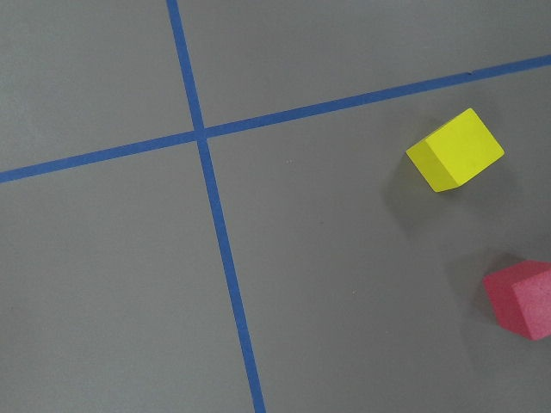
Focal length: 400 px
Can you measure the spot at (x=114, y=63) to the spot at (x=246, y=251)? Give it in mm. 222 millimeters.
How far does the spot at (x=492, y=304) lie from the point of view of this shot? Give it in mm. 383 millimeters.
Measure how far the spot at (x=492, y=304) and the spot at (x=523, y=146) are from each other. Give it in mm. 156 millimeters.
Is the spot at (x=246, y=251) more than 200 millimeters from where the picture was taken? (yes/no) Yes.
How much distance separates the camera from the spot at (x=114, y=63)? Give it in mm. 385 millimeters.
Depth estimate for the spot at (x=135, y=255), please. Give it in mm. 379 millimeters.
